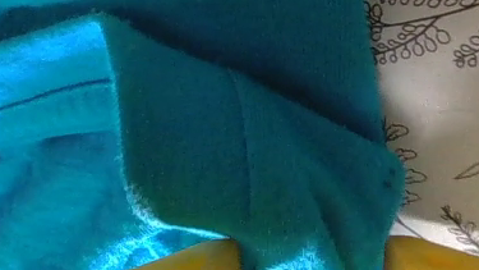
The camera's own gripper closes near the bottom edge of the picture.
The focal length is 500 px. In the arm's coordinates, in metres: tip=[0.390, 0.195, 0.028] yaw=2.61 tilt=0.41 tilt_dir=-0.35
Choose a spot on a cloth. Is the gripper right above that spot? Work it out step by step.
Cloth: pixel (165, 100)
Where the gripper would land: (312, 261)
Gap right in the picture ≈ -0.020 m
Gap up in the picture ≈ 0.036 m
Picture right, in the arm's axes = (cos(yaw), sin(yaw)) = (cos(2.61), sin(2.61)) = (-0.862, 0.507)
Picture up, in the arm's axes = (-sin(yaw), cos(yaw)) = (-0.507, -0.862)
Move = gap right · picture right + gap up · picture up = -0.020 · (-0.862, 0.507) + 0.036 · (-0.507, -0.862) = (-0.001, -0.041) m
Goal = tip + move = (0.390, 0.195) + (-0.001, -0.041) = (0.389, 0.154) m
Distance to move = √((-0.001)² + (-0.041)²) = 0.041 m
Lined up (within 0.02 m)? 0.041 ≥ 0.02, so no
